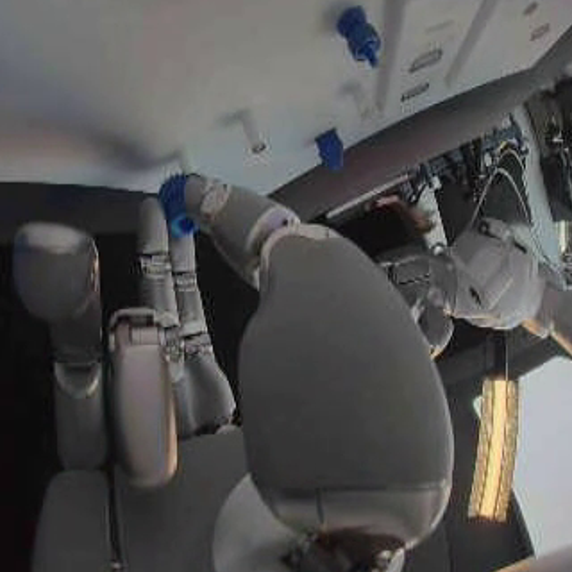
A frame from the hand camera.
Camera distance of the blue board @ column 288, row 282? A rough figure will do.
no blue board in view
